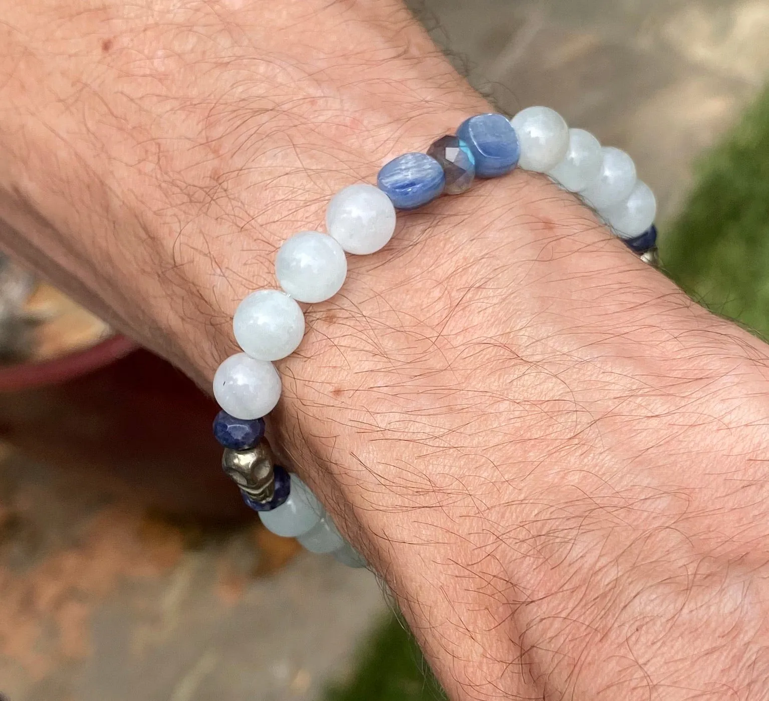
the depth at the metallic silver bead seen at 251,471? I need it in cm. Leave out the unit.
14
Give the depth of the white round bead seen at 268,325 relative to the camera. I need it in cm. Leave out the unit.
13
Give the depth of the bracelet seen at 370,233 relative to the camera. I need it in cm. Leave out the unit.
13
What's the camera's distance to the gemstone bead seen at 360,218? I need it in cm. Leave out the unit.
13
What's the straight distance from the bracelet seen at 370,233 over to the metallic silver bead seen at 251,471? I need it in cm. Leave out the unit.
3
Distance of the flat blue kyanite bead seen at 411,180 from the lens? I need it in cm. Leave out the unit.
13
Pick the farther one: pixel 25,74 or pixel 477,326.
pixel 25,74
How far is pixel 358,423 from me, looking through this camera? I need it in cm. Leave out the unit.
13
